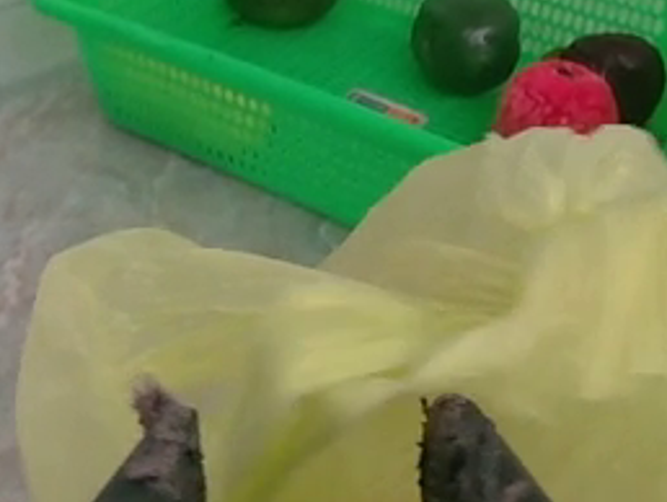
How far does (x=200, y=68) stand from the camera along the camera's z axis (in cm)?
47.5

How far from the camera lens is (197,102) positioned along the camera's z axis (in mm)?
517

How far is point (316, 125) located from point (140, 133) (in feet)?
0.474

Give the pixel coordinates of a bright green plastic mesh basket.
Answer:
(200, 104)

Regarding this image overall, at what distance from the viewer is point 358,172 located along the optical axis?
1.593 ft

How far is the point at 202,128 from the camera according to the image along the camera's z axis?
1.750ft

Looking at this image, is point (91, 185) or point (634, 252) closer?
point (634, 252)

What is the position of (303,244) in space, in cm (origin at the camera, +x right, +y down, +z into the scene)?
(-1.5, -0.4, 52.1)

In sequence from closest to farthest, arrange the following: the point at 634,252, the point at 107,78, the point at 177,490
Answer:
the point at 177,490, the point at 634,252, the point at 107,78

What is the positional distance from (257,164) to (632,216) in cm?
37.7

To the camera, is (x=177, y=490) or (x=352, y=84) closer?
(x=177, y=490)

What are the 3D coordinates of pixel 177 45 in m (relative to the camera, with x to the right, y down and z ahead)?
(-0.075, -0.099, 0.479)

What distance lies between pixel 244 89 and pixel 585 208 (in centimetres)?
31.6

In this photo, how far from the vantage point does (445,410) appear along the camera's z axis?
92 millimetres

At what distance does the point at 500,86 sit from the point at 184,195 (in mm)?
204

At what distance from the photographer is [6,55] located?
0.648 meters

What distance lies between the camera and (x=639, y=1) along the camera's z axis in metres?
0.594

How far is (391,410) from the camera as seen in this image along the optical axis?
0.141m
